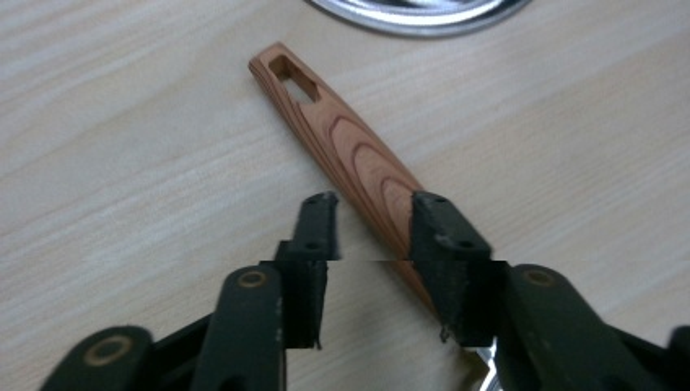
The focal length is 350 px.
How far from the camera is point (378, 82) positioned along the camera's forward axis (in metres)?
0.155

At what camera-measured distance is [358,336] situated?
0.140 meters

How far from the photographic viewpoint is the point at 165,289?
13.8 centimetres

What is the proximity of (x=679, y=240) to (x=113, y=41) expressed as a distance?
10.22 inches

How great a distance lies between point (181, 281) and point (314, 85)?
9.5 centimetres

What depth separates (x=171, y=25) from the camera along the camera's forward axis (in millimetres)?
145

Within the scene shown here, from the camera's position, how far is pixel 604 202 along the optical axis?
0.158 metres

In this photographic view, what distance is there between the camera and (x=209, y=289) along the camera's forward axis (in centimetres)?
14.0

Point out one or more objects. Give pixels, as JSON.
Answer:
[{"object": "tapered reddish wooden handle", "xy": [342, 137]}]

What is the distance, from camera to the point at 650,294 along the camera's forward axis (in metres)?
0.154

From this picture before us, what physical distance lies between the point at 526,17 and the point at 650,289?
0.443ft

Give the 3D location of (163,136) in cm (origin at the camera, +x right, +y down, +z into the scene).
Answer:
(-7.3, -2.4, 14.2)

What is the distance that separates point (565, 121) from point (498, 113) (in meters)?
0.032

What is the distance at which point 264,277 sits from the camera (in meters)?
0.069

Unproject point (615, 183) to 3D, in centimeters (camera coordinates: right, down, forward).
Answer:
(12.4, -0.5, 15.9)
